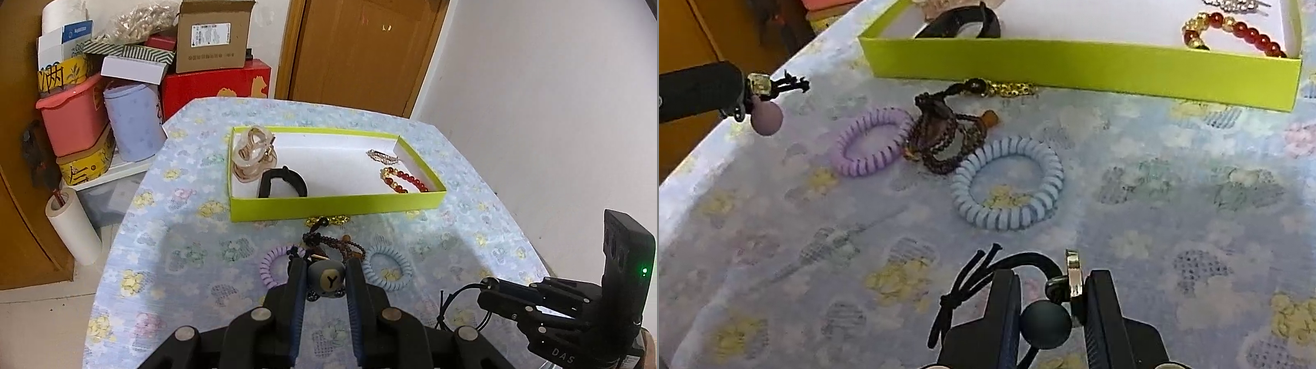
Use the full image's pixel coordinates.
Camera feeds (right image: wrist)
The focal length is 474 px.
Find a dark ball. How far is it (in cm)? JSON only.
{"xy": [1045, 324], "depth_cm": 11.4}
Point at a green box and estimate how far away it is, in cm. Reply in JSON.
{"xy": [1082, 71], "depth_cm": 25.2}
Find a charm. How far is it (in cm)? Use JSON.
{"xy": [768, 117], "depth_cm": 17.6}
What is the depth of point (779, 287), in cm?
19.9
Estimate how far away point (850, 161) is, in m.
0.250
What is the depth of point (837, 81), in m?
0.325
